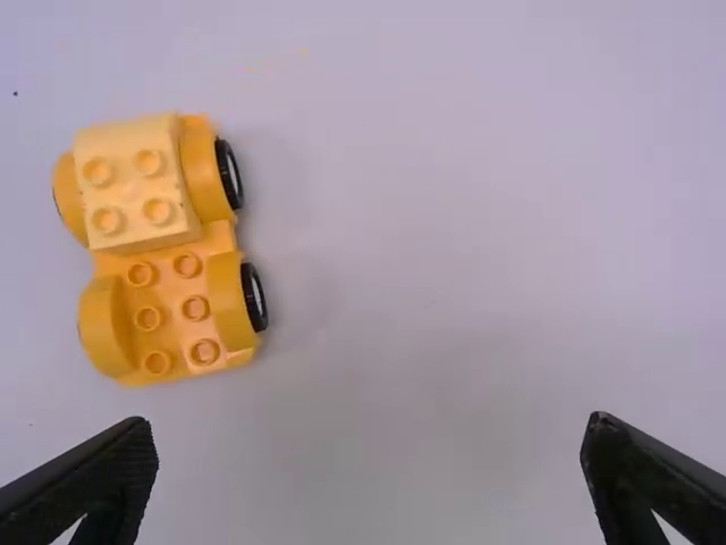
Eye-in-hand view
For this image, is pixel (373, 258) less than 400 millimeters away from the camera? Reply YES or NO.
YES.

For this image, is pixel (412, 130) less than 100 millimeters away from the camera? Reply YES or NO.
NO.

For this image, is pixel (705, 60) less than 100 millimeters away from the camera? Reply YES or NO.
NO.

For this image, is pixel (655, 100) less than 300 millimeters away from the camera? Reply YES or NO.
YES.

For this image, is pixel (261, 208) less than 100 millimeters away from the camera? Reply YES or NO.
NO.

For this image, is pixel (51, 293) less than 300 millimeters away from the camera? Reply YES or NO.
YES.

